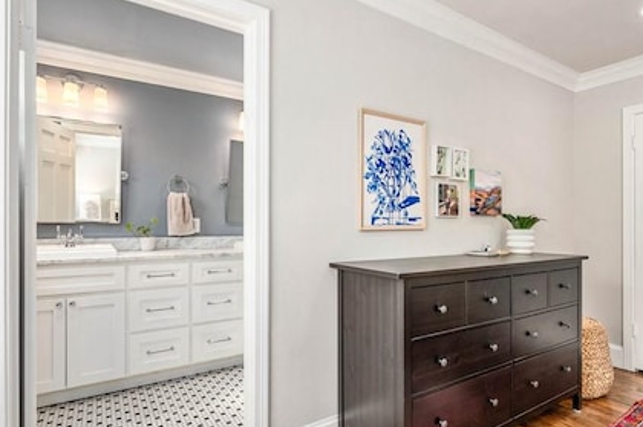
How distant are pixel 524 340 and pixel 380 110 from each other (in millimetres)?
1453

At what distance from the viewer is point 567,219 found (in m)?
3.43

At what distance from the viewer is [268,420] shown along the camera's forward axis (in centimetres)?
182

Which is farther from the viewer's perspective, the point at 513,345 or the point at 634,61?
the point at 634,61

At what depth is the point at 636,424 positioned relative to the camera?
224 cm

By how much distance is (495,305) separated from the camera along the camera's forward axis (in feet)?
6.42

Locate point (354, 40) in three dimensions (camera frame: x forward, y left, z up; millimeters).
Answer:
(2165, -176, 908)

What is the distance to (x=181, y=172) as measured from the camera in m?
3.64

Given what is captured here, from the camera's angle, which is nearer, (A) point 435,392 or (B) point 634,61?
(A) point 435,392

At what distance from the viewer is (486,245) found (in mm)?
2686

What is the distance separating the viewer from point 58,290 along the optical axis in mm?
2589

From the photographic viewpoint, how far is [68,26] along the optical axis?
2774 millimetres

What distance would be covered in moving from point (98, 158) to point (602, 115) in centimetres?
412

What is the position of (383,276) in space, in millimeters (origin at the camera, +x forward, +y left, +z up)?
(1696, -263, -266)

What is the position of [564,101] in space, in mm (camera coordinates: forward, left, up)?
(3422, -2055, 941)

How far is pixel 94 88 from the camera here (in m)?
3.28

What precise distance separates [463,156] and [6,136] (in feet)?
7.65

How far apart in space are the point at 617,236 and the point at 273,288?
2934mm

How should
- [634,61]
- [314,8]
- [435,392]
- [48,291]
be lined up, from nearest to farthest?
1. [435,392]
2. [314,8]
3. [48,291]
4. [634,61]

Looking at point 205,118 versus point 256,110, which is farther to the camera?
point 205,118

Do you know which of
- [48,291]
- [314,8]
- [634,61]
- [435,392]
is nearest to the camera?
[435,392]

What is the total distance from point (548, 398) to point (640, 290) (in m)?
1.52

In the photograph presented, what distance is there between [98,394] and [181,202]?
1.57m
